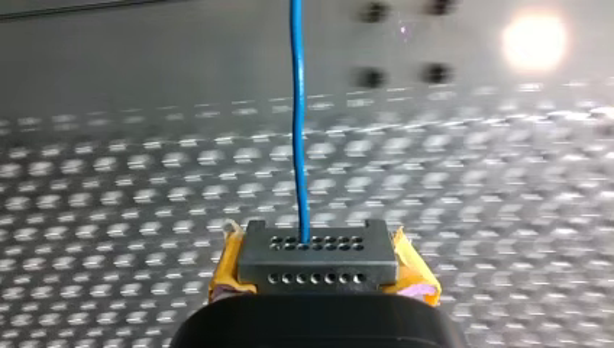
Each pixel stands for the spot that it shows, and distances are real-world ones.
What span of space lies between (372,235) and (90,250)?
0.682 feet

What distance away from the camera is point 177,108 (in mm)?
230

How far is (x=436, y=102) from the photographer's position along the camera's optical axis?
0.22 m

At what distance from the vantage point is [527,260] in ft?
0.79

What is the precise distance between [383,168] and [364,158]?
0.01 metres

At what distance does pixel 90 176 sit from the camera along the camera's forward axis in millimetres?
247

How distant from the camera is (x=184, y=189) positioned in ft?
0.80

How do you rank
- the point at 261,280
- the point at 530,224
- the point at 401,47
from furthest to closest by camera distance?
the point at 530,224, the point at 401,47, the point at 261,280

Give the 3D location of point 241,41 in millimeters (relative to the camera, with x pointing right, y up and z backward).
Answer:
(-33, 71, -216)

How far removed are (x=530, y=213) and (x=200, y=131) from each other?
0.18 meters

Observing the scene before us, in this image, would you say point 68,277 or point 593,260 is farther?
point 68,277

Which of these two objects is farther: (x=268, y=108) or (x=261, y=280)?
(x=268, y=108)

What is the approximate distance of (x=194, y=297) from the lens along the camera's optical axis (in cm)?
26.7

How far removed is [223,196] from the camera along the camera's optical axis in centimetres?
24.4

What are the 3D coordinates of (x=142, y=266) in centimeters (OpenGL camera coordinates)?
(-10.0, -4.8, -26.3)

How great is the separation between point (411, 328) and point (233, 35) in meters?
0.18

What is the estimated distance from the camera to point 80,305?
0.908 feet

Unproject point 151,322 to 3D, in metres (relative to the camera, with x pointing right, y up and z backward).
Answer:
(-0.099, -0.086, -0.276)

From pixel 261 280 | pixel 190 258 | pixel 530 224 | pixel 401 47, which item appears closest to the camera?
pixel 261 280

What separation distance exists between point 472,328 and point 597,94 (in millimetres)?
141

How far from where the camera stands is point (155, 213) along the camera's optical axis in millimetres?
251

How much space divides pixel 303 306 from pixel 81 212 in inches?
8.63

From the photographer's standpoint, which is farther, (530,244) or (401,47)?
(530,244)
